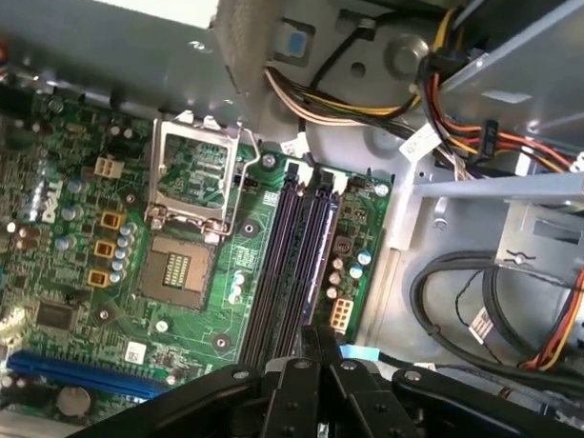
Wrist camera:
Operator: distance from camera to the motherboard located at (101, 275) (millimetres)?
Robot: Its depth is about 227mm.
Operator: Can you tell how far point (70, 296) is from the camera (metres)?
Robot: Somewhere near 0.226m.
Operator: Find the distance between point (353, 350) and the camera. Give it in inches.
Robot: That's 8.8in.
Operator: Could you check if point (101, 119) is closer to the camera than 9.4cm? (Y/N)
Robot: N
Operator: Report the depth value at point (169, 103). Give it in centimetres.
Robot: Estimated at 20.4cm.
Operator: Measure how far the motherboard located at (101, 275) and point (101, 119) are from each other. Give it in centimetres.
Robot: Approximately 9.4cm.
